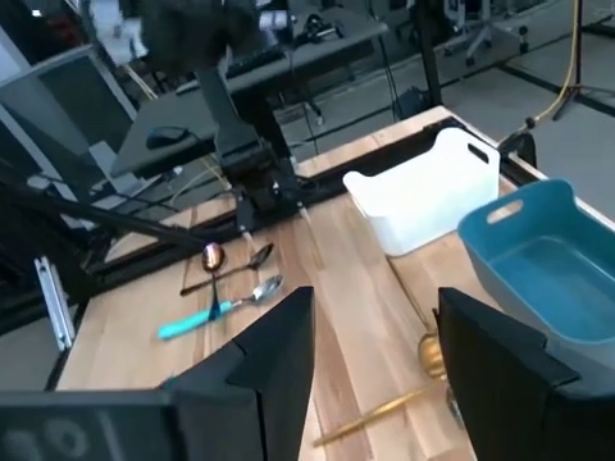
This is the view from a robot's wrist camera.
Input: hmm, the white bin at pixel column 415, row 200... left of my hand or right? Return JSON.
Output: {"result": "right"}
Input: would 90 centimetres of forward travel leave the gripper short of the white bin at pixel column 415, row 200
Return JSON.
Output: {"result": false}
